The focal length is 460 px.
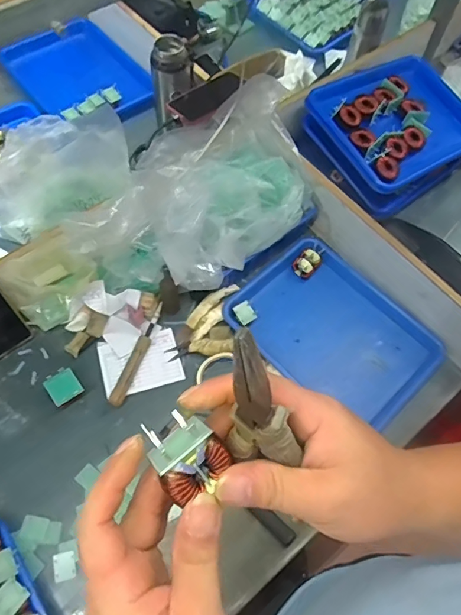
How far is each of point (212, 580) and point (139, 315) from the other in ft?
1.944

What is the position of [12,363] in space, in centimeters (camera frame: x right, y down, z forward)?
(-37.2, 9.6, 78.4)

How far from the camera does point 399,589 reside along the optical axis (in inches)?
12.47

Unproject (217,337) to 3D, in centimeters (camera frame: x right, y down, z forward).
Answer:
(-2.3, 5.3, 80.6)

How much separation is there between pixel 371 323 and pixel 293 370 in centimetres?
18.1

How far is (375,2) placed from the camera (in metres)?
0.956

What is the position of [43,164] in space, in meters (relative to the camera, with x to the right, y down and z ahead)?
(-0.327, -0.251, 0.804)

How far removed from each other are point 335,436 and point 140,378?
56.1 centimetres

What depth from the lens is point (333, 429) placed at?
263 millimetres

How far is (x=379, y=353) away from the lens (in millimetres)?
823

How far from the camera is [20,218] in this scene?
771 millimetres

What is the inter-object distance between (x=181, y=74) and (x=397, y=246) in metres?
0.536

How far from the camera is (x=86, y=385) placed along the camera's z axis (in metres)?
0.769

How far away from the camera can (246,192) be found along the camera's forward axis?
0.791 m

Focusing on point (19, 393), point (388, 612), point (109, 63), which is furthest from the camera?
point (109, 63)

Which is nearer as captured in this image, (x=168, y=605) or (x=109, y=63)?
(x=168, y=605)

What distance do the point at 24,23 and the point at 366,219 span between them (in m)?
0.615

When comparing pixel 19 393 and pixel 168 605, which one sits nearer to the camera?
pixel 168 605

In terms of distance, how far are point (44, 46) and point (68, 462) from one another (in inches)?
38.43

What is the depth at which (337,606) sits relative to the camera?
1.163ft

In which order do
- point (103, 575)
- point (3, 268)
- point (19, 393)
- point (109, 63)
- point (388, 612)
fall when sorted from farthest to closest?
point (109, 63) > point (19, 393) > point (3, 268) > point (388, 612) > point (103, 575)

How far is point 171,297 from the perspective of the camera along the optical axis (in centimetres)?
79.3

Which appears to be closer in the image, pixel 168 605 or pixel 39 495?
pixel 168 605
